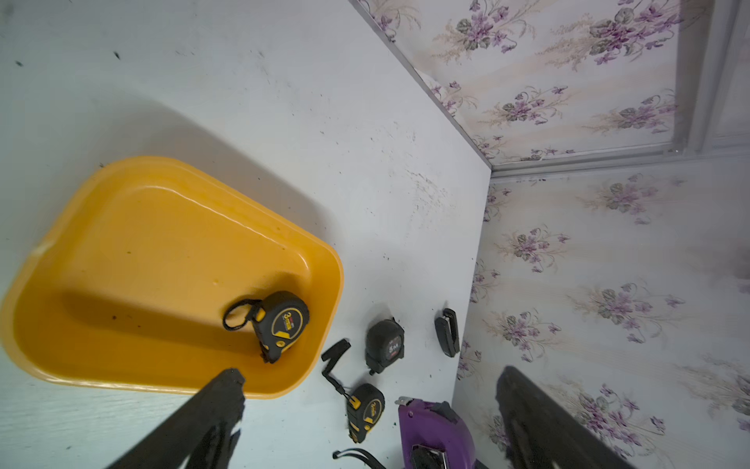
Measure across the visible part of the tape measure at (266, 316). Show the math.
Actual size ≈ 7.6 cm
Opposite edges: (245, 299), (295, 341)
Size in the image = √((295 − 245)² + (341 − 299)²) = 65 px
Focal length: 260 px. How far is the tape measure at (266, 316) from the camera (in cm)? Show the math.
Depth = focal length × actual size ÷ size in the image = 260 × 7.6 ÷ 65 = 30.4 cm
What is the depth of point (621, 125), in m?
0.545
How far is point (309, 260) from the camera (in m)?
0.358
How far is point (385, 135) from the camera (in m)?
0.464
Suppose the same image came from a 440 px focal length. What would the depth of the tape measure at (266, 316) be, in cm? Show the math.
Depth = focal length × actual size ÷ size in the image = 440 × 7.6 ÷ 65 = 51.4 cm
